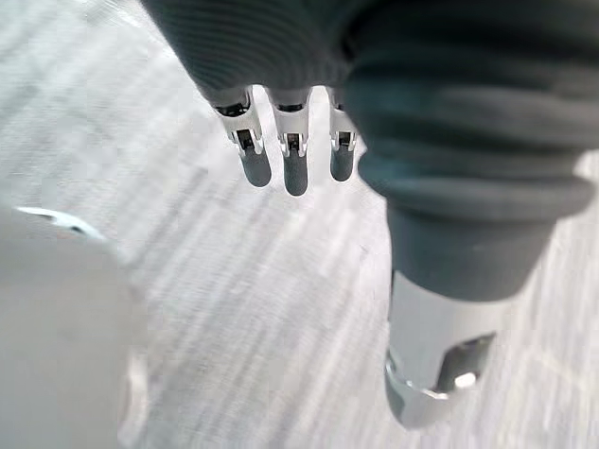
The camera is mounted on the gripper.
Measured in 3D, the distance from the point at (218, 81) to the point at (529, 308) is 120.6 cm.
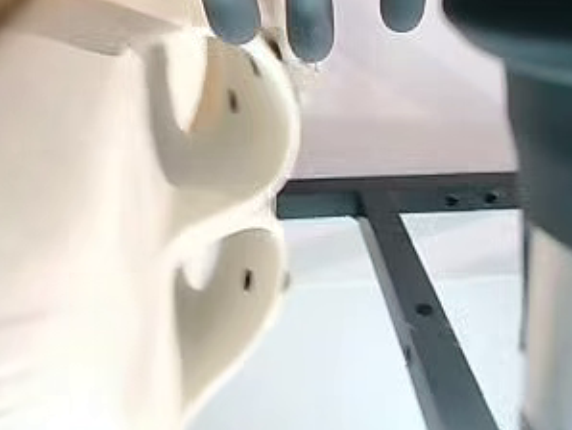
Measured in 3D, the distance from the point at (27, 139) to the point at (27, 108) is 0.7 cm.
